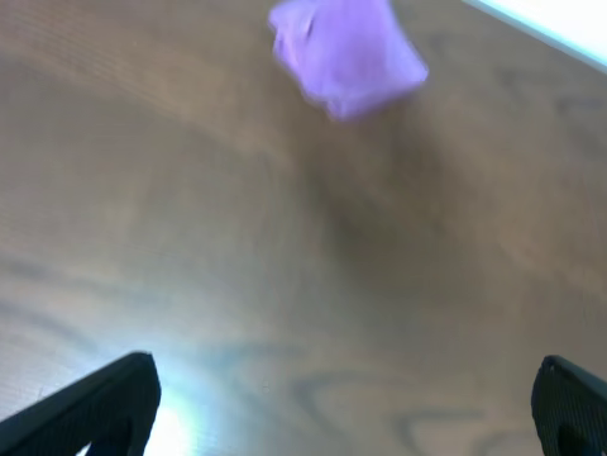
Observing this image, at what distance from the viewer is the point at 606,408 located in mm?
65

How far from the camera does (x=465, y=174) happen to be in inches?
19.65

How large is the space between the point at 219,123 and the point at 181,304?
0.200 metres

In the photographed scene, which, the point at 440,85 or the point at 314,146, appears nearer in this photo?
the point at 314,146

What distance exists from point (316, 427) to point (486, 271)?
261mm

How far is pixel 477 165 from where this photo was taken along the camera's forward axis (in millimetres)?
504

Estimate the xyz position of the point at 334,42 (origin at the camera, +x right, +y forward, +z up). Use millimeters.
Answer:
(36, 469, 212)

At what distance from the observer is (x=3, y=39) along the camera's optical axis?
0.456 m

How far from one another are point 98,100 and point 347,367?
38.7cm

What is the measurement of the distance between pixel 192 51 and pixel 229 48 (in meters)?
0.041

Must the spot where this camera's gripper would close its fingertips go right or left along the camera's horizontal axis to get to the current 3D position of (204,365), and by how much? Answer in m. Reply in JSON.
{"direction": "left", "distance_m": 0.105}

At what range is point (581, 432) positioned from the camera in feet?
0.239

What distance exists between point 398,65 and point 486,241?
236 mm

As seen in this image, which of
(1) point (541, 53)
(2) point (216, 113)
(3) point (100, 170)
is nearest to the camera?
(3) point (100, 170)

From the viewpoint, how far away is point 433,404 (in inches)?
17.06

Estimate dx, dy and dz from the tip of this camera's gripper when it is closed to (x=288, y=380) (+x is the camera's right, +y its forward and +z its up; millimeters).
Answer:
(-22, 325, -121)

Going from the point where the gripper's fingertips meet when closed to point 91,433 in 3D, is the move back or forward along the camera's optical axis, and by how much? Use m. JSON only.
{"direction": "back", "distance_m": 0.018}

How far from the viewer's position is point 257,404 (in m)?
0.411

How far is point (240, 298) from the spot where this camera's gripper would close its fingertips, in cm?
34.7

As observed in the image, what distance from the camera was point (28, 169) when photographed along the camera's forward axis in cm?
43.2

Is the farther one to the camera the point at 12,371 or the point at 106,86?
the point at 106,86

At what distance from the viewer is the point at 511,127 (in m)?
0.525

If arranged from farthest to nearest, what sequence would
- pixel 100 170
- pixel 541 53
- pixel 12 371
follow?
pixel 541 53, pixel 100 170, pixel 12 371

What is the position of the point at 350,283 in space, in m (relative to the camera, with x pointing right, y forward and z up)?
(0.053, 0.450, -0.061)

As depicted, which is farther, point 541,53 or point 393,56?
point 541,53

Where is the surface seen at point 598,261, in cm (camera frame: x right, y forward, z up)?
(38.6, 50.0, -4.4)
